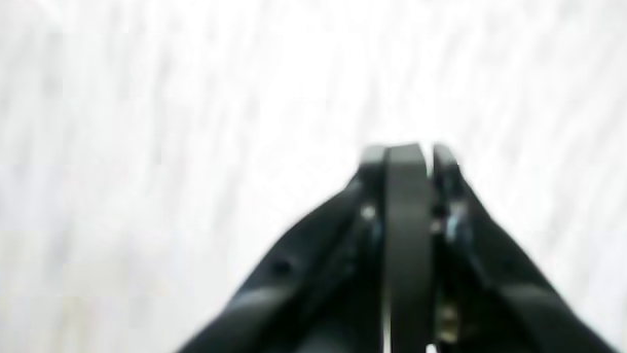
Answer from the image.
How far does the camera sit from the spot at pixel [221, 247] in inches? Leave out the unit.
10.1
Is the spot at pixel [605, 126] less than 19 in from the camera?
Yes.
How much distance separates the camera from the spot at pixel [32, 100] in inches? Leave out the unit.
12.1
